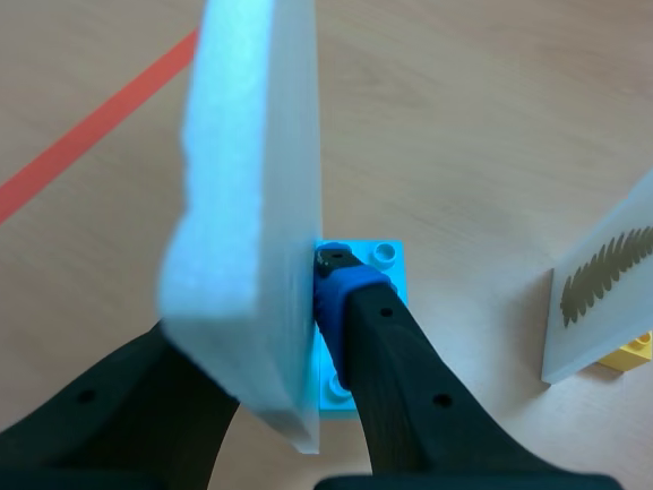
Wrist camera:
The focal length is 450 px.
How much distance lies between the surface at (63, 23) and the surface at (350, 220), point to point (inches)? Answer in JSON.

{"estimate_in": 10}

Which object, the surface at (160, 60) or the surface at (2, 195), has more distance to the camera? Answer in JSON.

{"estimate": "surface at (160, 60)"}

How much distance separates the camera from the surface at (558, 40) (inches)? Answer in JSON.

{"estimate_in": 13}

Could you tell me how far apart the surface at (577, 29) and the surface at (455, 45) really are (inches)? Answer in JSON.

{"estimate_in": 4}

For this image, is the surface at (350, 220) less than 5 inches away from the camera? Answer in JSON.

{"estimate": false}

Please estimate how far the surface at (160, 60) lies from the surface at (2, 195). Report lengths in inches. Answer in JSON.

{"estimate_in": 5}

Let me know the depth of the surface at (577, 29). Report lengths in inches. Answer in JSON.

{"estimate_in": 13}

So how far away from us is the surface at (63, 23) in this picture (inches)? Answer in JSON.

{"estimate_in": 13}

